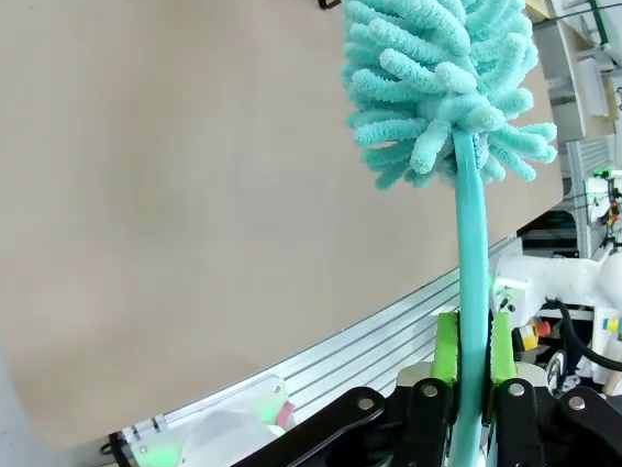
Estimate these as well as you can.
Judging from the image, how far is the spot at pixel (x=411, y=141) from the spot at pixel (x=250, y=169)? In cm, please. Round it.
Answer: Approximately 31 cm
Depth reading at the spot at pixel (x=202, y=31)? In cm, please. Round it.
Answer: Approximately 38 cm
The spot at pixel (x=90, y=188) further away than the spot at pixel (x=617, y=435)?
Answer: Yes
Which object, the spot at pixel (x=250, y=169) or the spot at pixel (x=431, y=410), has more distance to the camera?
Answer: The spot at pixel (x=250, y=169)
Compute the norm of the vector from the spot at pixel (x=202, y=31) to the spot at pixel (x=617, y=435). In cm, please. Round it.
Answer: Approximately 46 cm
